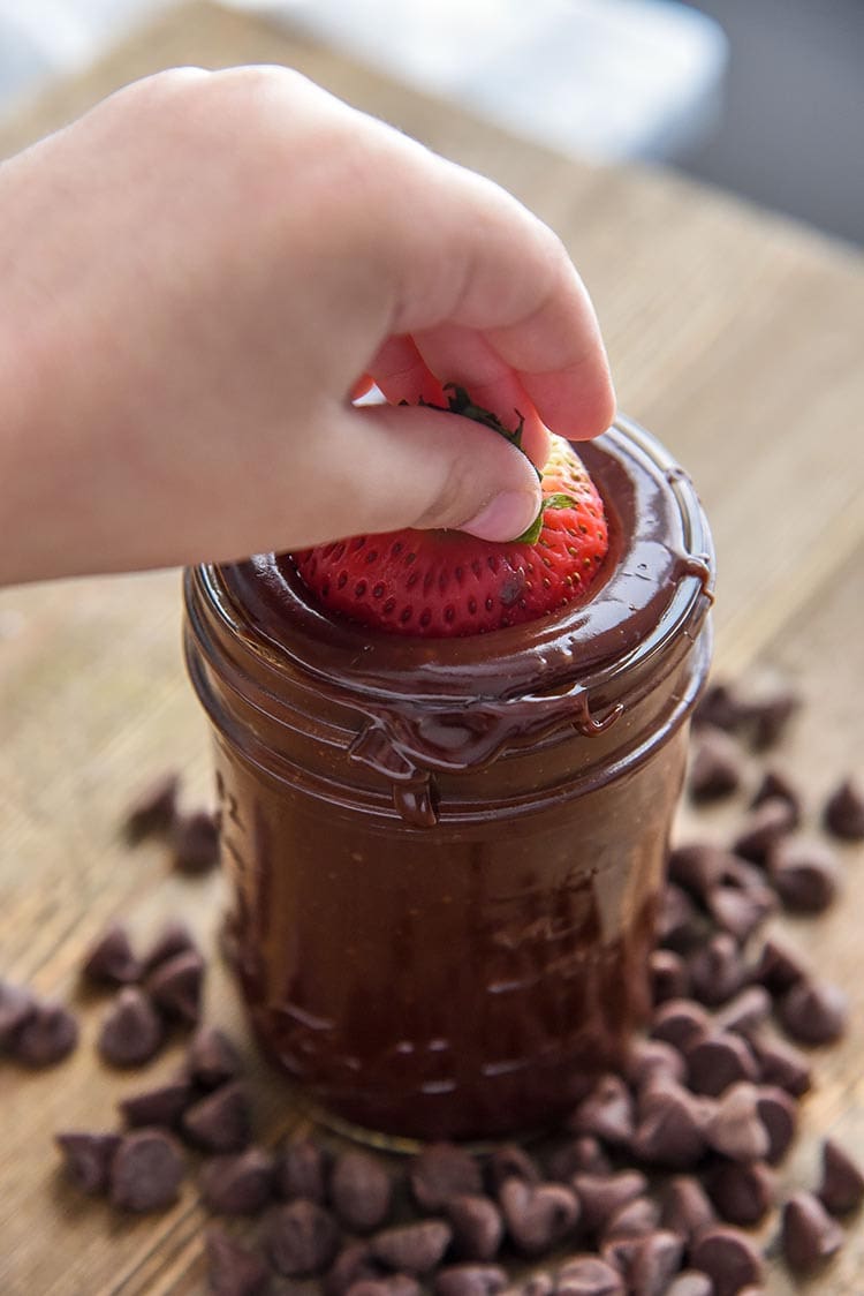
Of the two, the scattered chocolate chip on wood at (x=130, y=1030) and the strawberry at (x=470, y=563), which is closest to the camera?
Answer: The strawberry.
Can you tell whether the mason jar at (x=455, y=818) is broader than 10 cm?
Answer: Nope.
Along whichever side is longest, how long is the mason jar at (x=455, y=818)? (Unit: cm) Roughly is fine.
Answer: ~10 cm.
